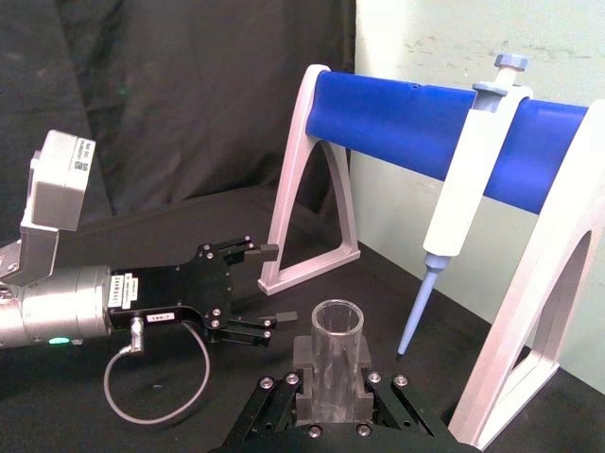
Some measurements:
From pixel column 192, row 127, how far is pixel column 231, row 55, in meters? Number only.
0.148

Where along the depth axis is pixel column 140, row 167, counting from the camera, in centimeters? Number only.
68.2

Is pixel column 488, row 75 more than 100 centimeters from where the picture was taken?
No

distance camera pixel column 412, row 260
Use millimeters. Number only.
950

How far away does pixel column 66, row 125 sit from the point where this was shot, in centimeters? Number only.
58.9

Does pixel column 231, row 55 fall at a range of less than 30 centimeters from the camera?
No

